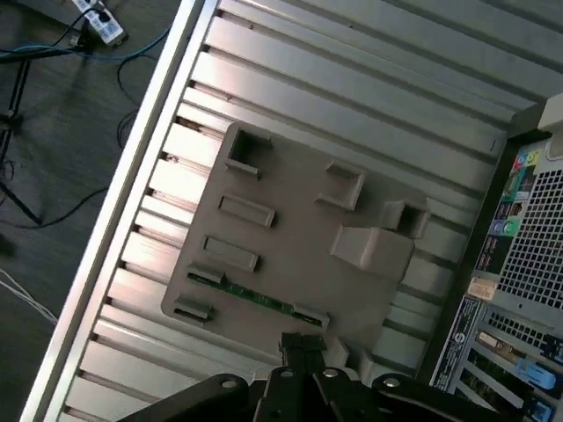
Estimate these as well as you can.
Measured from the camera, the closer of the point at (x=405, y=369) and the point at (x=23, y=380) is the point at (x=405, y=369).
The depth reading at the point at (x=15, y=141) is 115.9 centimetres.
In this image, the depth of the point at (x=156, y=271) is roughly 35.6 centimetres.
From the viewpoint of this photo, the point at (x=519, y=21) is 36.3 centimetres away.
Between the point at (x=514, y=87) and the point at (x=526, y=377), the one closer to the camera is the point at (x=526, y=377).
